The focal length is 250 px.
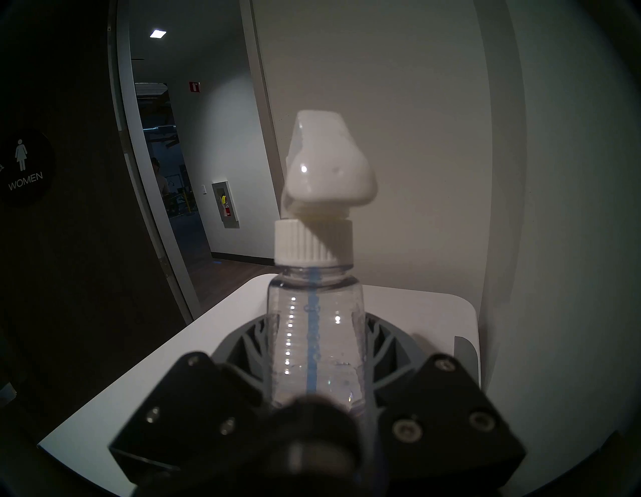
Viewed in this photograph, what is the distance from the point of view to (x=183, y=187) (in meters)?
3.940

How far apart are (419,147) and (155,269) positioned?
127.3 centimetres

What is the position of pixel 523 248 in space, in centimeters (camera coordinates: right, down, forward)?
(15.3, -0.1, 16.5)

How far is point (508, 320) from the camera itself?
0.189 metres

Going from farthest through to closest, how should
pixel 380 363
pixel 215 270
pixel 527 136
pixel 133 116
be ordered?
1. pixel 215 270
2. pixel 133 116
3. pixel 527 136
4. pixel 380 363

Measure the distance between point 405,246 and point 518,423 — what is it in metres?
0.344

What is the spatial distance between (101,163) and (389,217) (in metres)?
1.206

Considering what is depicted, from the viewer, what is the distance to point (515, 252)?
0.580 ft

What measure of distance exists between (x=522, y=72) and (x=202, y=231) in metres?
4.842

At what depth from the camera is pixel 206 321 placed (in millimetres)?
447

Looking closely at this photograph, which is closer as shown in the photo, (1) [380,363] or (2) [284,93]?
(1) [380,363]

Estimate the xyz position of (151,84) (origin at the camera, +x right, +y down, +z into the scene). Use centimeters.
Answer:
(-225.4, -221.6, 274.0)

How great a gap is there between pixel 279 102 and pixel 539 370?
618mm

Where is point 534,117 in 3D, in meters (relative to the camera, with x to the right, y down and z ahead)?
(0.141, -0.087, 0.130)

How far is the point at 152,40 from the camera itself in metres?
1.785

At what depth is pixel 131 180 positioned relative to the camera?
3.365 feet

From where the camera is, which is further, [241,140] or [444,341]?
[241,140]

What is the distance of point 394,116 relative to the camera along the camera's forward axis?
1.328 ft

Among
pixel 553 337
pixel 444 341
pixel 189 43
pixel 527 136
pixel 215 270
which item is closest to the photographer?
pixel 527 136

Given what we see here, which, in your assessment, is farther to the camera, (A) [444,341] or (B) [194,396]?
(A) [444,341]

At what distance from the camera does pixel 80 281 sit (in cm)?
84.3

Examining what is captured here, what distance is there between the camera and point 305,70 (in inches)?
17.71

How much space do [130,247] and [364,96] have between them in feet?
3.864
